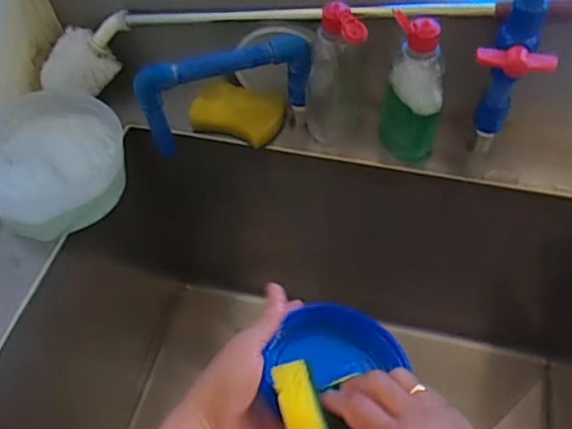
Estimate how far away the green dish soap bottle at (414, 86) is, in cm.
55.0
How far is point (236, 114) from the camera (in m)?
0.616
